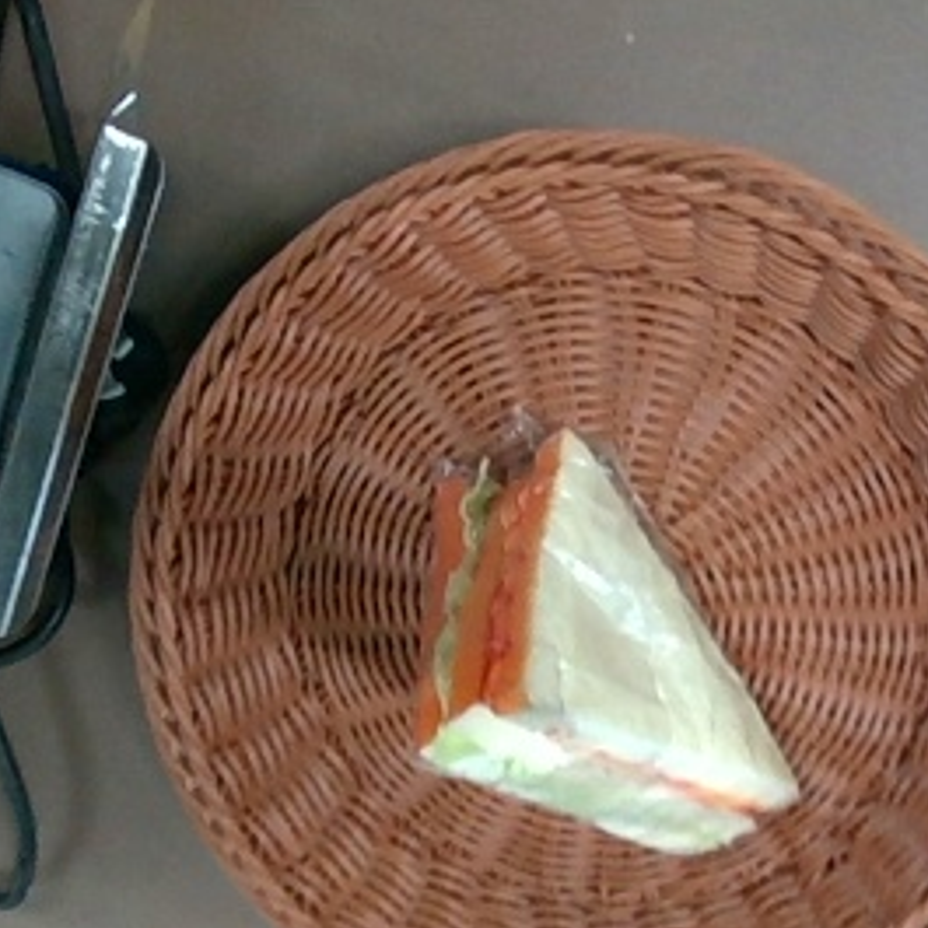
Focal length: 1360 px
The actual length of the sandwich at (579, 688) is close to five inches.
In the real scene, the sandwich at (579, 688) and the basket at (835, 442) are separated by five inches, point to point.
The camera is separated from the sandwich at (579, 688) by fourteen inches.
